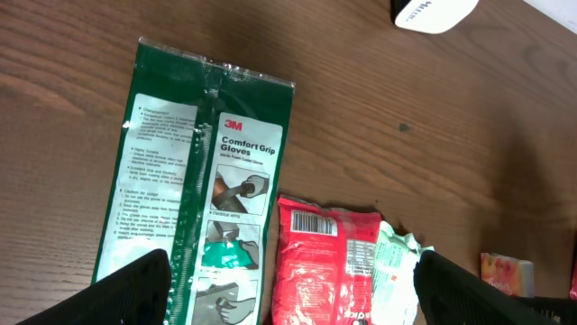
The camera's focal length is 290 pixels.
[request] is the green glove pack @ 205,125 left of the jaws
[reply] yes
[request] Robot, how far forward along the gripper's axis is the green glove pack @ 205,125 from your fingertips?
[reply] 17.0 cm
